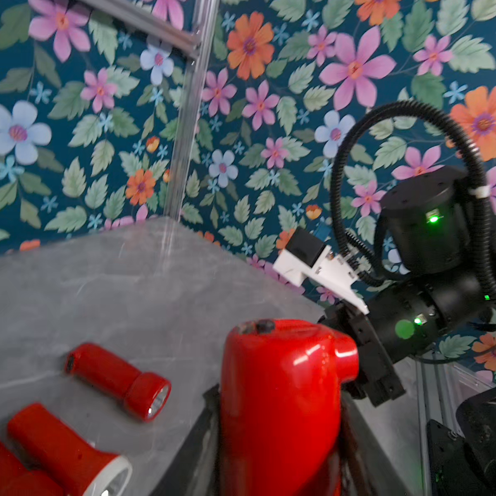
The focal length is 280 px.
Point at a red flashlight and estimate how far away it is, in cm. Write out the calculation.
Pixel: (142, 391)
Opposite edges: (68, 356), (164, 404)
Apparent size = sqrt((164 - 68)^2 + (404 - 356)^2) = 107 px
True size ≈ 12.7 cm
Distance from the camera = focal length * true size / apparent size = 280 * 12.7 / 107 = 33.2 cm
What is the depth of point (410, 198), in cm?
21.2
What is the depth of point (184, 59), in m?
0.64
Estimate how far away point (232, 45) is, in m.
0.64
